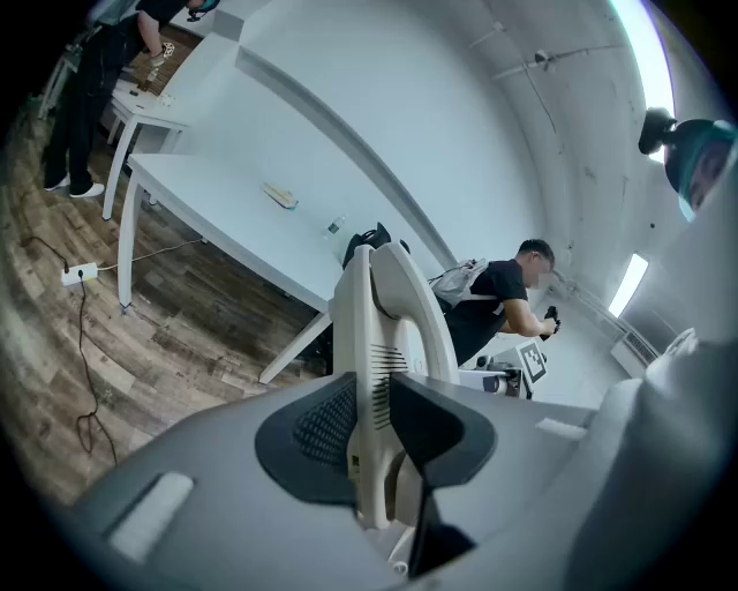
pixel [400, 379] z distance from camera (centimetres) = 10
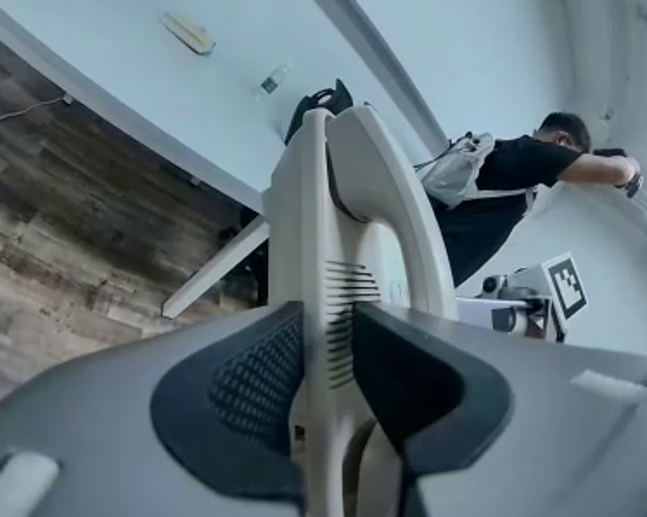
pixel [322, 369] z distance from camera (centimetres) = 12
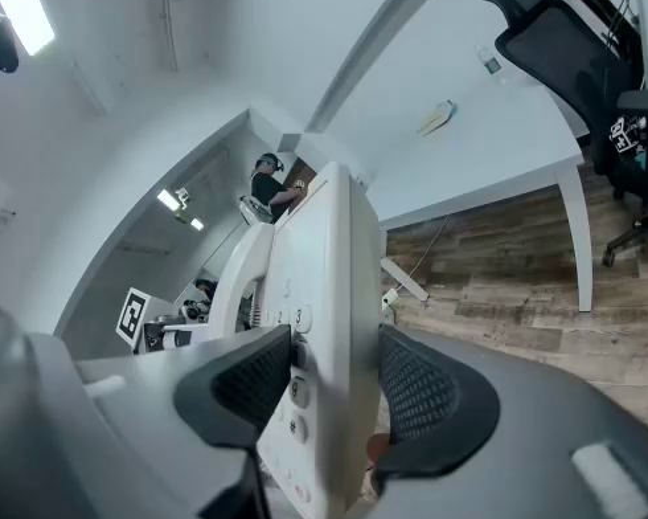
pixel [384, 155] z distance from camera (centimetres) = 172
